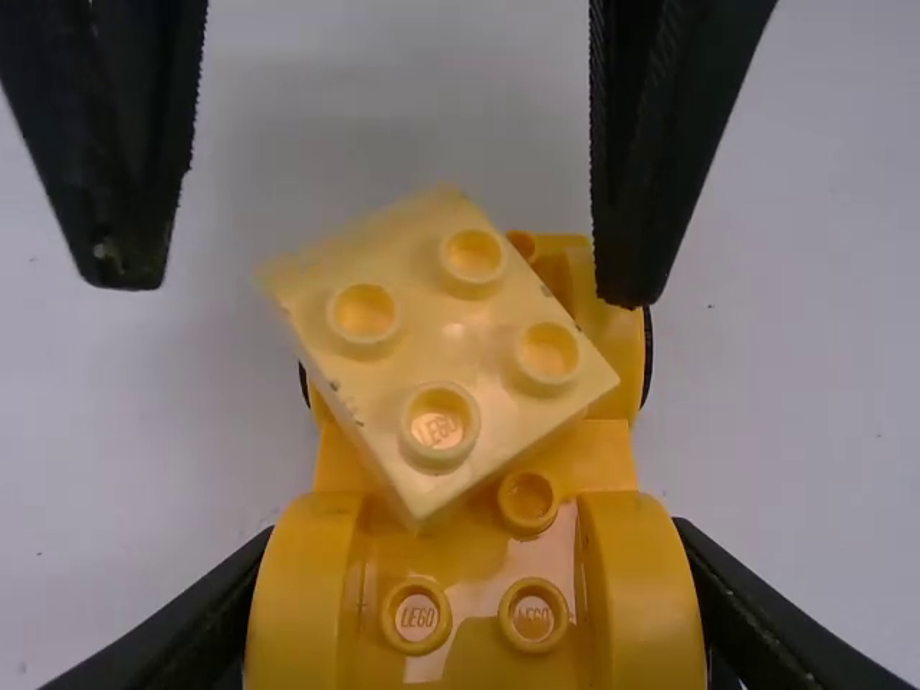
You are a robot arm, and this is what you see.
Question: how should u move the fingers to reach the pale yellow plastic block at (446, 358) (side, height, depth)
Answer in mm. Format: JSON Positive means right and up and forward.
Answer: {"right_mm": -4, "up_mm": 40, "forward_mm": -6}

